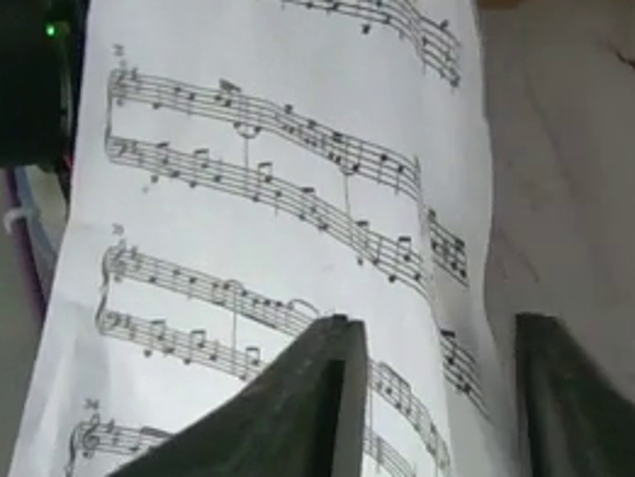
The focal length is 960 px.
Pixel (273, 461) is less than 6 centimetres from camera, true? No
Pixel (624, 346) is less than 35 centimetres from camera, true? Yes
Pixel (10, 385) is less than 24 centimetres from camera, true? No
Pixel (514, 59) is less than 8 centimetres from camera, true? No
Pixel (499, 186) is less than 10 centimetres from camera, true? No
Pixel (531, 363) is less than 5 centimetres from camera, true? No
